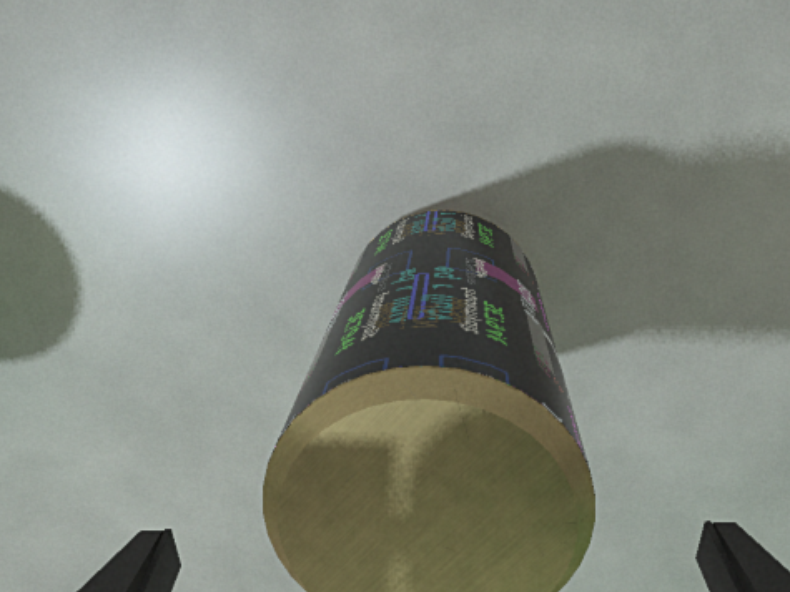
Question: how far should the hand go to the side and up or down to be in front of the can @ (433,441)
Answer: Left by 0.1 cm, up by 2.7 cm.

Question: lateral delta fingertips to the spot at (617,341)
Answer: Right by 6.6 cm.

Question: Aligning with the spot at (20,115). Lateral correction? Vertical correction?
Answer: Left by 13.4 cm, up by 5.5 cm.

Question: Determine the lateral and vertical displacement of the end effector required to align it with the spot at (80,15) in the gripper frame.
Answer: Left by 10.8 cm, up by 8.4 cm.

Question: Given the gripper's current pointing direction, how far ahead of the fingertips is the spot at (617,341)?
Answer: 11.4 cm.

Question: What's the depth to the can @ (433,441)?
Answer: 12.6 cm.

Question: From the fingertips, how far forward (along the gripper axis) is the spot at (80,15)?
Answer: 13.3 cm.

Question: In the approach direction, what's the distance between the fingertips and the spot at (20,115)?
Answer: 13.1 cm.

